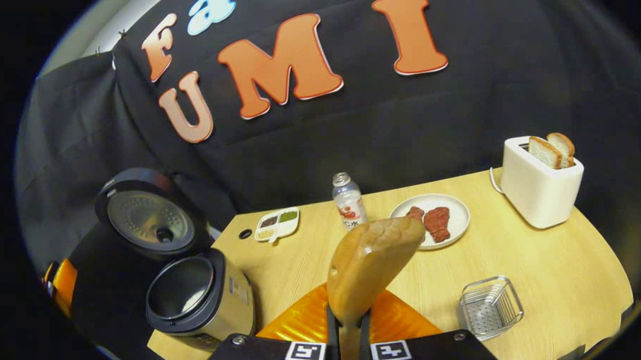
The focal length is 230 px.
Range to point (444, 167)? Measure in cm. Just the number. 64.6
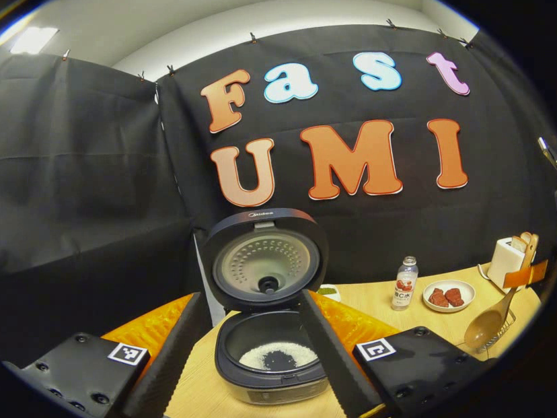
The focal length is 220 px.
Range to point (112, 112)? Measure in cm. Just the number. 68.2
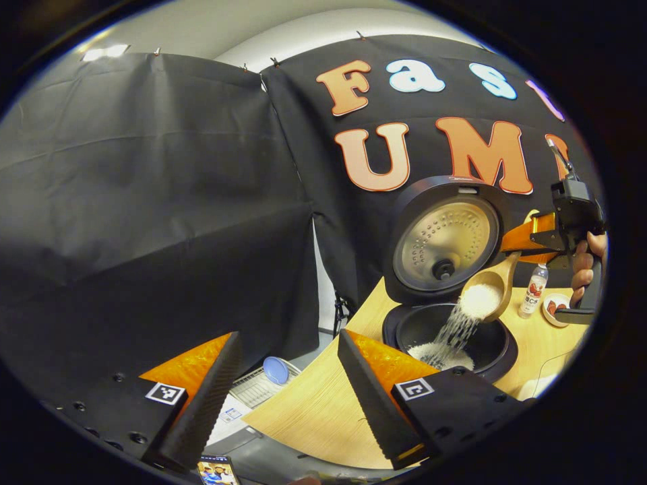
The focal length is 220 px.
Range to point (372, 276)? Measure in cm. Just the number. 108.5
